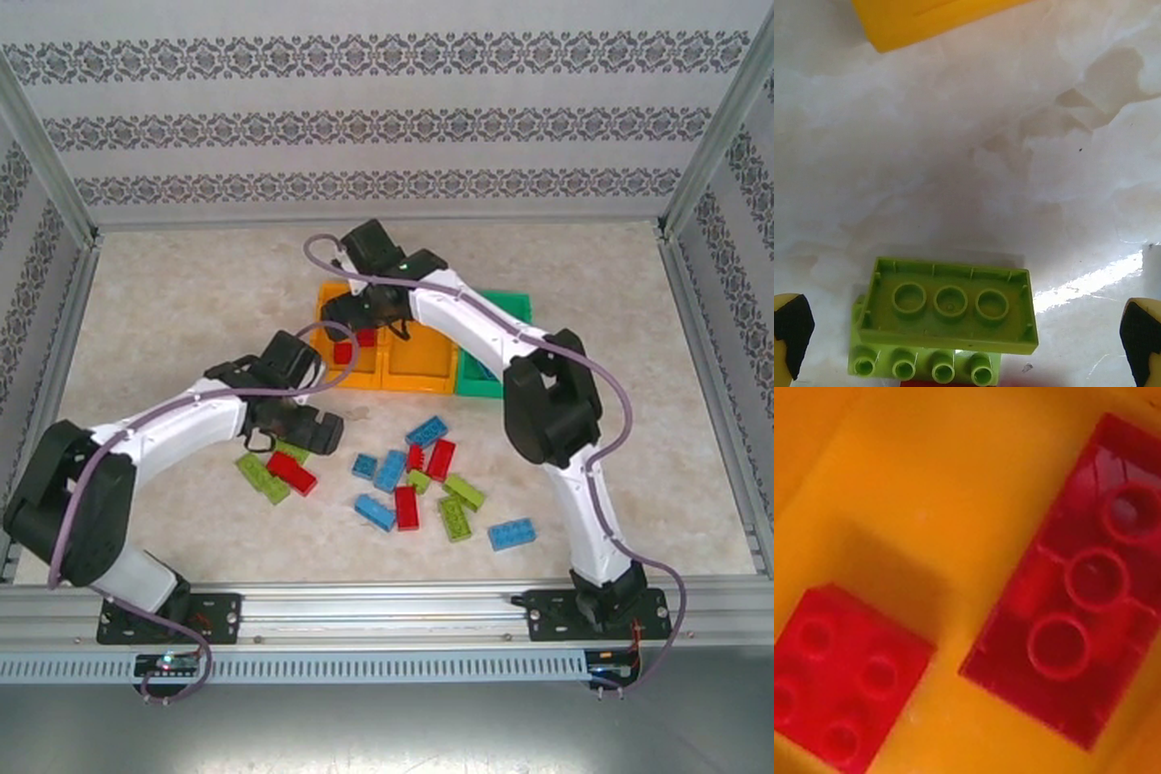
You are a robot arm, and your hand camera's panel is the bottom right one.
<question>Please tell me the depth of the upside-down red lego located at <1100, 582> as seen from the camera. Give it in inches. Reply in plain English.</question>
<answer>Along the camera's viewing axis, the upside-down red lego located at <1100, 582> is 6 in out.</answer>
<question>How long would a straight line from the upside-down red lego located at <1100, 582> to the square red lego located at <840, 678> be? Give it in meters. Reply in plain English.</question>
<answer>The square red lego located at <840, 678> lies at a distance from the upside-down red lego located at <1100, 582> of about 0.06 m.</answer>
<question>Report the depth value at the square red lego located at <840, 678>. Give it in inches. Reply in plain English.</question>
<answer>In this image, the depth of the square red lego located at <840, 678> is roughly 7 in.</answer>
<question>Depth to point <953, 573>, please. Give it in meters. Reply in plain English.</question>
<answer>In this image, the depth of point <953, 573> is roughly 0.19 m.</answer>
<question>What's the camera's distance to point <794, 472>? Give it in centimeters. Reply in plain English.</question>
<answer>The camera sees point <794, 472> at a depth of 18 cm.</answer>
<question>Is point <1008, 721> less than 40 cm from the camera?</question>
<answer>Yes</answer>
